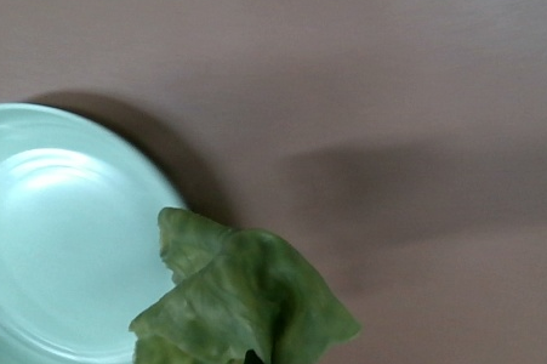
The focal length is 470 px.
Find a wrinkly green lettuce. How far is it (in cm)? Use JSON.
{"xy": [239, 316], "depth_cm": 15.3}
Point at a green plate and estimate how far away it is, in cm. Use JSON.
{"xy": [21, 249], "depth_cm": 30.0}
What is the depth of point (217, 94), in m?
0.26
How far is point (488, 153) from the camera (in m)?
0.24
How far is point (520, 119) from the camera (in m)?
0.23
